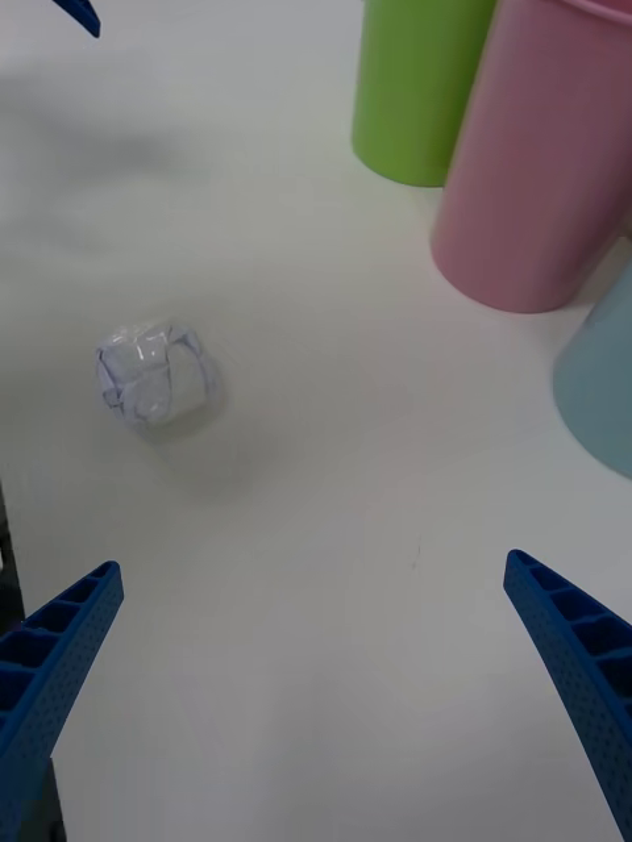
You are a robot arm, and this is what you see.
Could you tell me whether the trash would fit into a gap 6 in wide? Reply YES or NO.
YES.
The green bin at (421, 92) or the pink bin at (540, 159), farther from camera?
green bin
How far does the trash lie from the point of view of this shot, in inches? Digits only.
13.3
